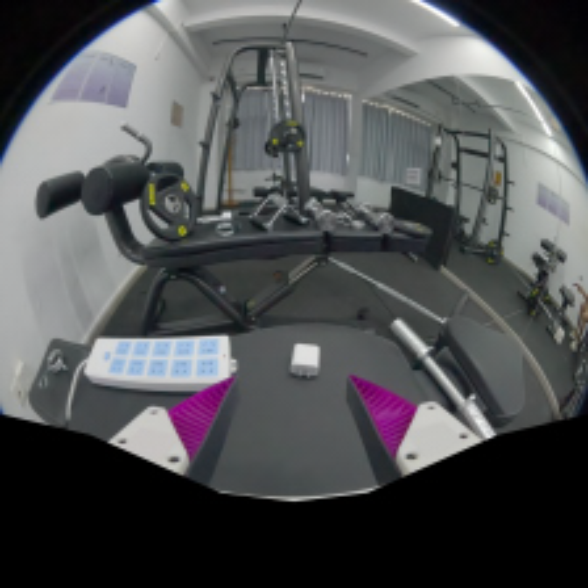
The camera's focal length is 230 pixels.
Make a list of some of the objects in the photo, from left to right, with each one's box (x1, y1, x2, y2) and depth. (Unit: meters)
1. black weight bench: [37, 160, 430, 336]; 0.829 m
2. white power strip: [84, 336, 236, 391]; 0.296 m
3. black weight plate: [142, 173, 197, 242]; 0.660 m
4. gray curtain: [234, 89, 349, 176]; 3.486 m
5. white power adapter: [291, 344, 320, 378]; 0.352 m
6. silver dumbbell: [304, 200, 339, 231]; 0.784 m
7. silver dumbbell: [354, 205, 394, 234]; 0.819 m
8. gray curtain: [362, 105, 433, 192]; 3.842 m
9. chrome metal bar: [391, 320, 496, 441]; 0.453 m

